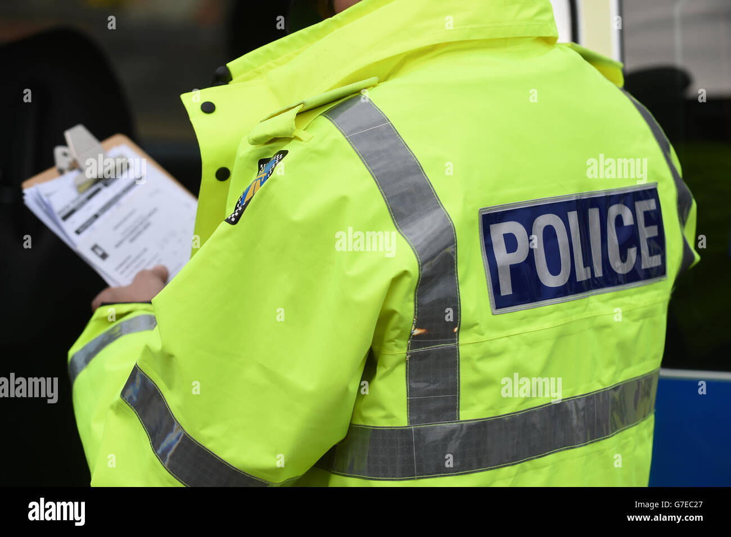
Next, the distance between the blue police patch at pixel (572, 246) and the spot at (636, 171). In feet, please. Answer in a sentence. The real-world distance between the blue police patch at pixel (572, 246) and the spot at (636, 171) is approximately 0.5 feet.
I'd like to know the distance between the shoulder epaulette tab at pixel (290, 112) and the metal clipboard clip at pixel (85, 158). In feet, please. Reply in plain English. Straight-line distance, the shoulder epaulette tab at pixel (290, 112) to the metal clipboard clip at pixel (85, 158): 1.9 feet.
How much distance separates the camera from the metal clipboard clip (feet)? Answer in a sentence. As far as I can tell, the metal clipboard clip is 4.8 feet from the camera.
What is the depth value of the spot at (636, 171) (feet)? Answer in a sentence. The range from the camera to the spot at (636, 171) is 3.7 feet.
Distance from the clipboard at pixel (112, 201) to the spot at (622, 410) (feet)? Answer in a sentence. The distance from the spot at (622, 410) to the clipboard at pixel (112, 201) is 2.5 feet.
Looking at this photo, what's the depth of the shoulder epaulette tab at pixel (290, 112) (feet)? Answer in a sentence. The range from the camera to the shoulder epaulette tab at pixel (290, 112) is 3.2 feet.
Checking: how far is the spot at (26, 114) from the spot at (684, 61) (feet)? Answer in a sentence. The distance of the spot at (26, 114) from the spot at (684, 61) is about 3.5 feet.
Given the clipboard at pixel (112, 201) and the blue police patch at pixel (572, 246), return the one closer to the camera. Answer in a sentence. Measured from the camera, the closer of the clipboard at pixel (112, 201) and the blue police patch at pixel (572, 246) is the blue police patch.
